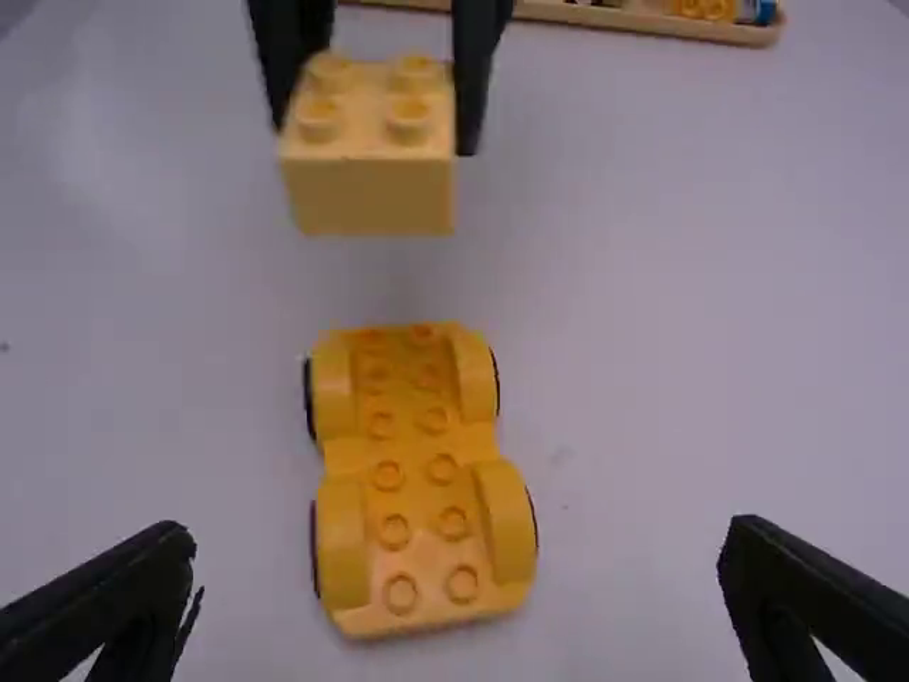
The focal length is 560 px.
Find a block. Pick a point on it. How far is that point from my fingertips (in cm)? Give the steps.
Where the fingertips would meet: pixel (460, 551), depth ≈ 9.5 cm
Block: pixel (371, 192), depth ≈ 10.4 cm
Ahead = object depth - fingertip depth = 10.4 - 9.5 = 0.9 cm
Right of the fingertips ≈ -1.7 cm
Down from the fingertips ≈ -6.4 cm
Total distance = sqrt(ahead^2 + right^2 + down^2) = sqrt(0.9^2 + (-1.7)^2 + (-6.4)^2) = 6.7 cm
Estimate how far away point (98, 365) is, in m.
0.195
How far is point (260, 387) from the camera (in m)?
0.196
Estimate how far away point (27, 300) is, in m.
0.209
